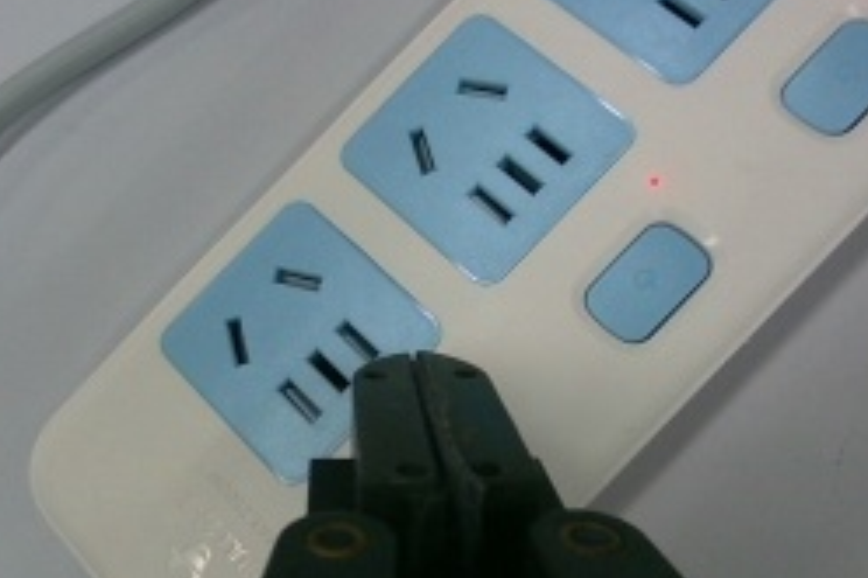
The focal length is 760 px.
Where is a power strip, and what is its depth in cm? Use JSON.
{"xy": [568, 201], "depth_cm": 11.5}
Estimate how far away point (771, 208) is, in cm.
11.0
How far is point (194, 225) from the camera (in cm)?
16.0
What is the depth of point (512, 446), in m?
0.08
